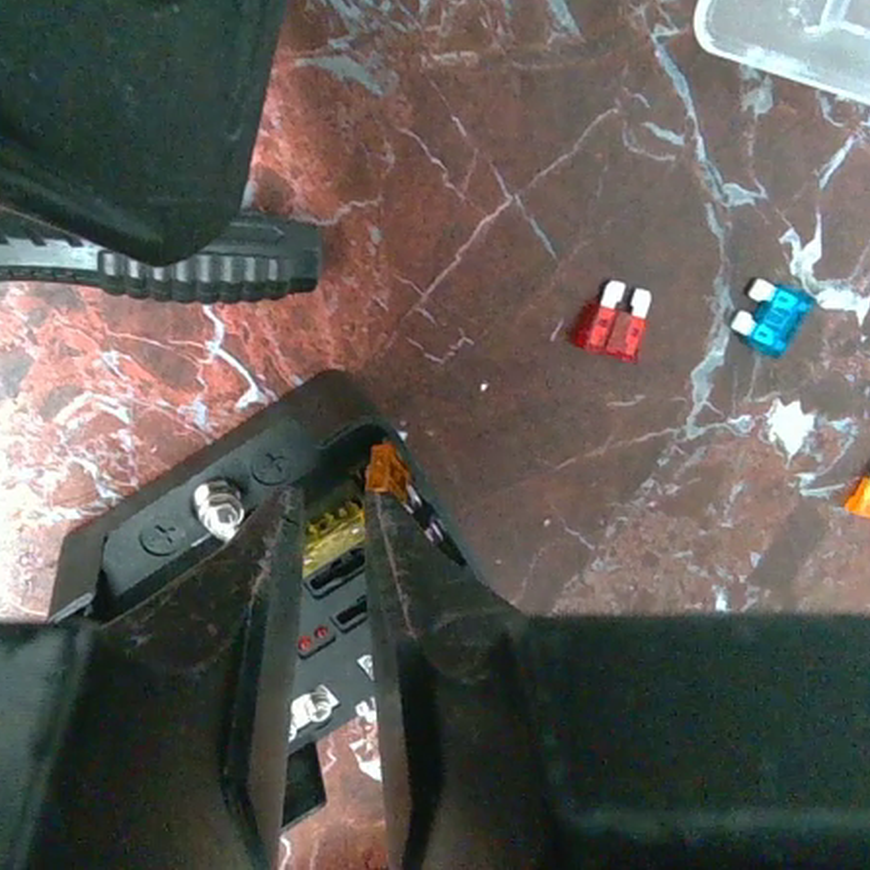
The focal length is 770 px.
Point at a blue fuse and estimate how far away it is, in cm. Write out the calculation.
Position in the image: (769, 328)
Opposite edges: (755, 348), (786, 287)
Size in pixels = √((786 - 755)² + (348 - 287)²) = 68 px
Physical size ≈ 1.8 cm
Depth = focal length × physical size / size in pixels = 770 × 1.8 / 68 = 20.4 cm
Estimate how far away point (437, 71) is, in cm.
16.6
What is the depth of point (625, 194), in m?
0.187
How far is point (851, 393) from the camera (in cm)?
22.8
